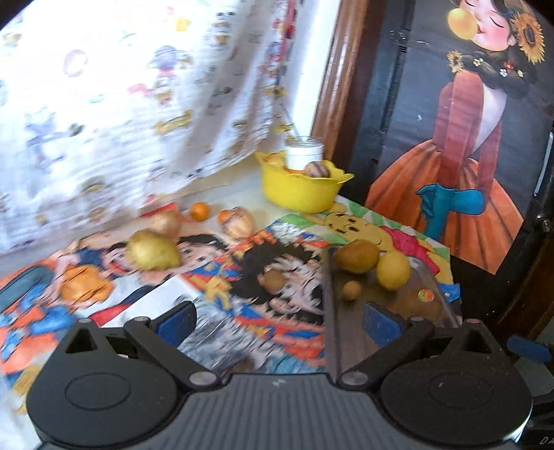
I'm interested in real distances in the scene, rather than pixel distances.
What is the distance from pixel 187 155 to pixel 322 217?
0.32m

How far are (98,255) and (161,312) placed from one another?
0.469 ft

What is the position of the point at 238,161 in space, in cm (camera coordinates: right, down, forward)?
(-8.0, -13.3, 52.4)

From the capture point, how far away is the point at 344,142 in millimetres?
851

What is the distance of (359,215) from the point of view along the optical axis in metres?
0.63

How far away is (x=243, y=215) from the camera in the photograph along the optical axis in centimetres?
40.1

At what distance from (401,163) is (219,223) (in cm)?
64.9

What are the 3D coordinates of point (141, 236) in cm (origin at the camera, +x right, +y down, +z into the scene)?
(-16.2, 1.2, 28.1)

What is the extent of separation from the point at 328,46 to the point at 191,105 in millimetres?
466

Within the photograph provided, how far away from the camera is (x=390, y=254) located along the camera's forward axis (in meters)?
0.36

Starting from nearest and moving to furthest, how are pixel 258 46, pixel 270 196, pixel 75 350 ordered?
pixel 75 350 < pixel 258 46 < pixel 270 196

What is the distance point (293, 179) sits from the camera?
497 millimetres

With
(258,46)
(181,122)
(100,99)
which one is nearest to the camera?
(100,99)

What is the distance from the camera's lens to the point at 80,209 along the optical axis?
248mm

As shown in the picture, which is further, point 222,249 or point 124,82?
point 222,249

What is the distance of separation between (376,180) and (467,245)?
1.363 feet

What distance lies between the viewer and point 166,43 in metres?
0.25

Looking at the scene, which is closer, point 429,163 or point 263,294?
point 263,294

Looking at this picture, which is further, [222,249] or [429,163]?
[429,163]

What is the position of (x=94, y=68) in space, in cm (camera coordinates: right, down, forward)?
(-19.8, -17.5, 18.9)

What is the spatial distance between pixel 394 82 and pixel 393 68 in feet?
0.16

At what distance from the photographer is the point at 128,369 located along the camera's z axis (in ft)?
0.18

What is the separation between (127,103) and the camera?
0.814 feet
